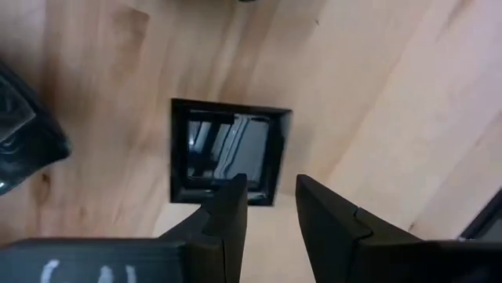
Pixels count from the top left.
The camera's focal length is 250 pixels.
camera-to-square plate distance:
15cm
